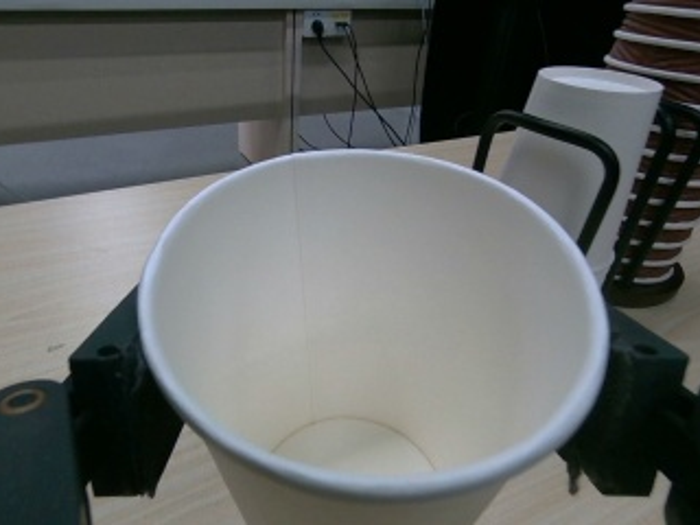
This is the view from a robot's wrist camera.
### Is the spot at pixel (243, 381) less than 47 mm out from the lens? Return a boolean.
false

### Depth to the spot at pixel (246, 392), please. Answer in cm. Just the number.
11.4

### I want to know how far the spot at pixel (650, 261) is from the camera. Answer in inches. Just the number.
12.7

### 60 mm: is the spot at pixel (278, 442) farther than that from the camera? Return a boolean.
true

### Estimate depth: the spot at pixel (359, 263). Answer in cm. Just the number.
11.9

